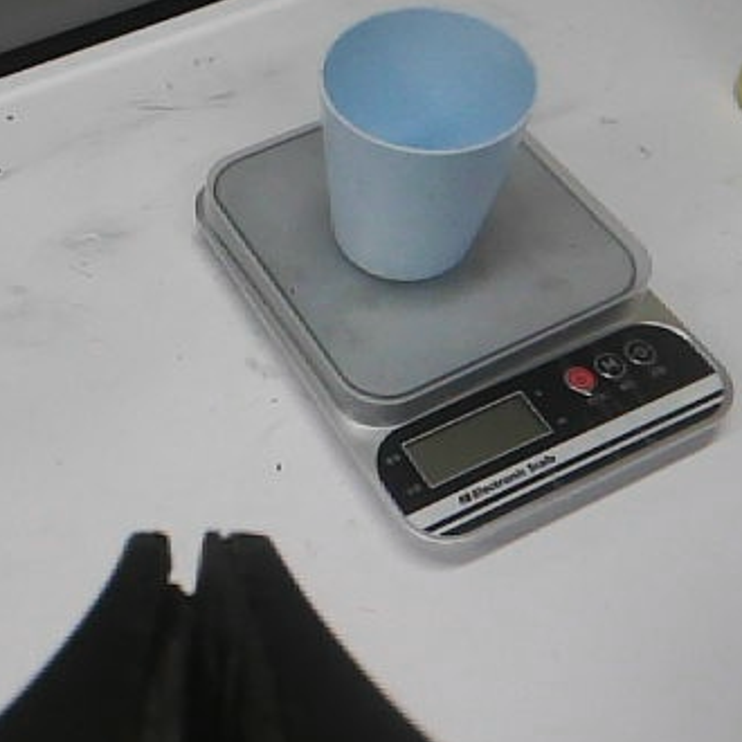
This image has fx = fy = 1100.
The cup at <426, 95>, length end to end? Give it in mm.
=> Roughly 99mm.
